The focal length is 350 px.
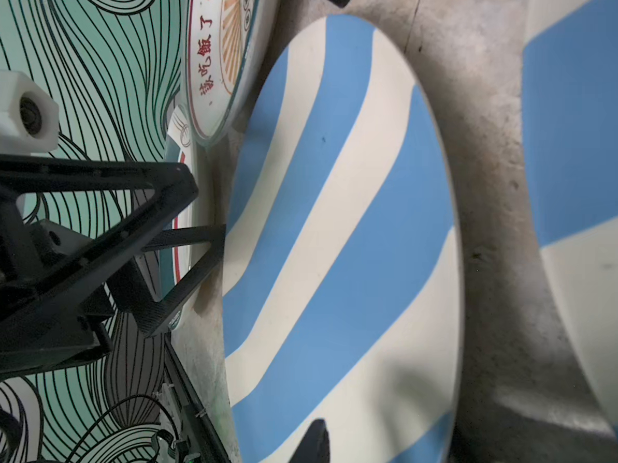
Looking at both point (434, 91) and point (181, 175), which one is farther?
point (181, 175)

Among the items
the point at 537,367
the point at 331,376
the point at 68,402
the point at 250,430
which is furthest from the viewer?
the point at 68,402

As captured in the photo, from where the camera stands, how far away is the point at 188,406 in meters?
0.369

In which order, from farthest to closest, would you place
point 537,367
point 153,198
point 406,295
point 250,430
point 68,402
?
point 68,402
point 250,430
point 153,198
point 406,295
point 537,367

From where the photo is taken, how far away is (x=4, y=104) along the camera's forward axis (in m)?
0.203

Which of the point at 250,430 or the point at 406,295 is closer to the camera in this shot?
the point at 406,295

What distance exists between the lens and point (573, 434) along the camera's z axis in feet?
0.198

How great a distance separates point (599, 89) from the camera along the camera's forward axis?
51 mm

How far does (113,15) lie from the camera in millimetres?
543

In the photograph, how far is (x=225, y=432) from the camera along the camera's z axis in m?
0.283

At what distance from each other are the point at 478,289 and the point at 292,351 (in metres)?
0.094

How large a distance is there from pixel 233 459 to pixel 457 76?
0.902 feet

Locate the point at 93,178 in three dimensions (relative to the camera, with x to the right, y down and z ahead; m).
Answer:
(-0.081, -0.019, 0.157)

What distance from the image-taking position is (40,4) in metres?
0.515

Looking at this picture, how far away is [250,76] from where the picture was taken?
0.184 meters

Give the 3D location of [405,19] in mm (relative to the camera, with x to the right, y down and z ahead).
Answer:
(32, -64, 109)

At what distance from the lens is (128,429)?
56.2 cm

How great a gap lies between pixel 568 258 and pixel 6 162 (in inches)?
7.02

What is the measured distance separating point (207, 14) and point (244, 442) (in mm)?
306

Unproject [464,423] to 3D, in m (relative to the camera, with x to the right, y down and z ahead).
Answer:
(0.041, 0.047, 0.084)

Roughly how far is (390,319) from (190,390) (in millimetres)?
367

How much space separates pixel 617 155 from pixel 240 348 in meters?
0.192

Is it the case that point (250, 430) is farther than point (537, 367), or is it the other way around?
point (250, 430)
